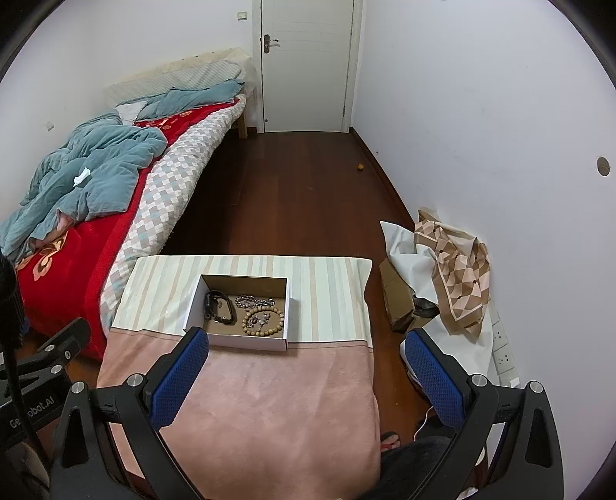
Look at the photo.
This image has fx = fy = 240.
**Question:** Checking: how far is pixel [411, 243] from my camera right now?
[A] 90.5 cm
[B] 43.6 cm
**Answer:** A

**Question:** Estimate the distance between the camera and pixel [228, 375].
[A] 25.1 cm
[B] 37.2 cm
**Answer:** B

**Question:** Are the camera and pixel [203, 342] separated by more than 14 cm?
[A] No
[B] Yes
**Answer:** A

**Question:** Answer this for the image: pixel [368, 444] closer to the camera than pixel [280, 233]?
[A] No
[B] Yes
**Answer:** B

**Question:** What's the camera depth reading for pixel [287, 348]?
[A] 78.0 cm
[B] 285.9 cm
[C] 149.3 cm
[D] 40.7 cm
**Answer:** D

**Question:** is pixel [125, 154] further away than 30 cm from cam
[A] No
[B] Yes
**Answer:** B

